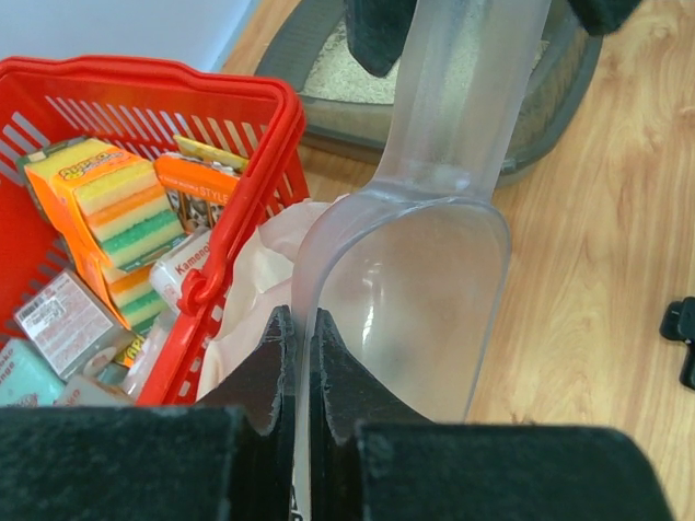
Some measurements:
**how far is the hand from the scoop seen at (397, 263) at the finger tips
Report lengths in cm.**
4.1 centimeters

